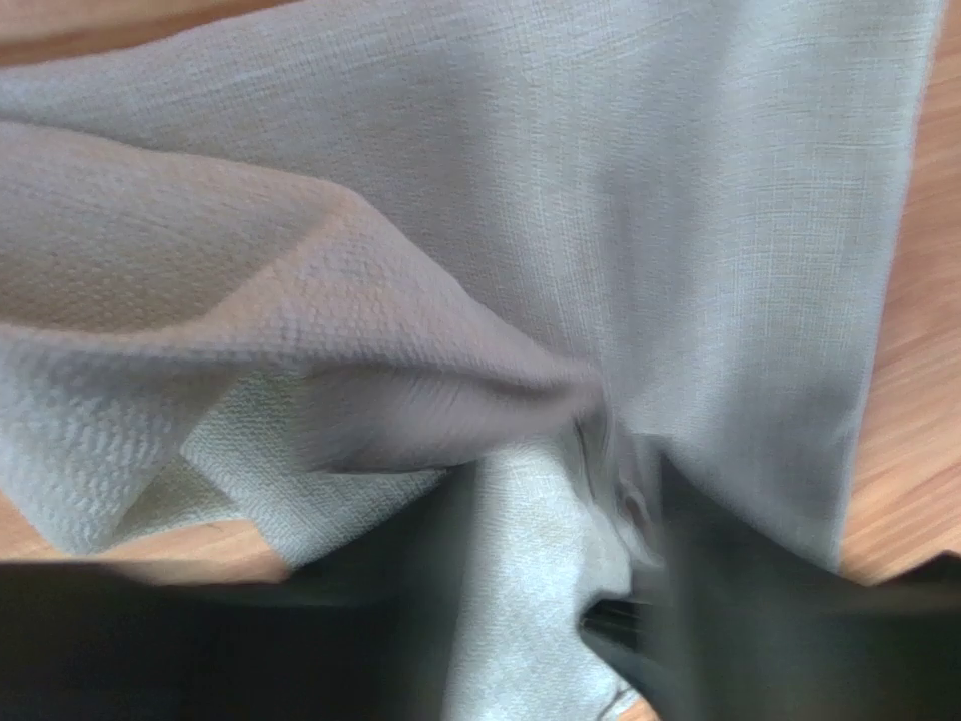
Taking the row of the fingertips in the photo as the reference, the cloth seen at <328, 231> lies above it.
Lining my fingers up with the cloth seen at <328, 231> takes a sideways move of 3.9 cm left.
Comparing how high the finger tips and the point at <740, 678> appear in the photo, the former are higher.
